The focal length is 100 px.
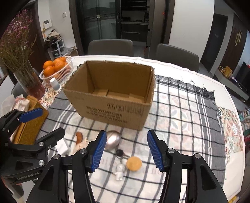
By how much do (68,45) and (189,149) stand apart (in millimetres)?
2164

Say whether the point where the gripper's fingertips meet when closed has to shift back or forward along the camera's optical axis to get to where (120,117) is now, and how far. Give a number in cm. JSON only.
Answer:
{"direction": "forward", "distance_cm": 12.3}

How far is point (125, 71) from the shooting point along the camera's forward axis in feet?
0.973

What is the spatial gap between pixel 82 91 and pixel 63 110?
0.140 m

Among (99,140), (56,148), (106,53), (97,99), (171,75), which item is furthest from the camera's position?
(106,53)

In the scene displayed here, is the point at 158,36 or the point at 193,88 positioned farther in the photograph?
the point at 158,36

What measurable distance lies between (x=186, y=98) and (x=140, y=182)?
39.9cm

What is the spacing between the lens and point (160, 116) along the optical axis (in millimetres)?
335

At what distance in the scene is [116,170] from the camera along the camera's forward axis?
0.717ft

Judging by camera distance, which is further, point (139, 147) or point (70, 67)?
point (70, 67)

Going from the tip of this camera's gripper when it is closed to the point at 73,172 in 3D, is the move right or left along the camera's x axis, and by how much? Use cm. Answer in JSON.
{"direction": "left", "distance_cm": 3.5}

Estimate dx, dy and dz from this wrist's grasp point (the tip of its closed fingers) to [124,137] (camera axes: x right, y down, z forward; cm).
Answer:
(-0.6, 5.8, 16.5)

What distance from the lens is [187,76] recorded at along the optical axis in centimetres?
49.4

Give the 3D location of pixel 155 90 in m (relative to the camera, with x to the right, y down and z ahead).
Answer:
(0.130, -0.076, 0.412)

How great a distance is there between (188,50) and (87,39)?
171.6cm

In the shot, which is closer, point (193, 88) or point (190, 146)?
point (190, 146)

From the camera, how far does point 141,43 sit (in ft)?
8.804

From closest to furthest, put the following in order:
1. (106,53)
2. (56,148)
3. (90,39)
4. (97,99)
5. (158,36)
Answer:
(97,99), (56,148), (106,53), (158,36), (90,39)

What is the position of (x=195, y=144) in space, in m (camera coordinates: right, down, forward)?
(0.252, 0.135, 0.266)

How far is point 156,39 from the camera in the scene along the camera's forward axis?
1227mm

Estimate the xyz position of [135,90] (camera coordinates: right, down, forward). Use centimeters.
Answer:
(3.5, -6.3, 35.7)

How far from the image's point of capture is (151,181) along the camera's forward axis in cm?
21.2

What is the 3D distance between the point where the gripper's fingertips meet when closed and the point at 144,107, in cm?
7.8

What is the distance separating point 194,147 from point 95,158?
13.55 inches

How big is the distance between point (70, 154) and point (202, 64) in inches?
149.94

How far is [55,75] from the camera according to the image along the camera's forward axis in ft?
1.345

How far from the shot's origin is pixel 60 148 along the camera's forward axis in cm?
24.1
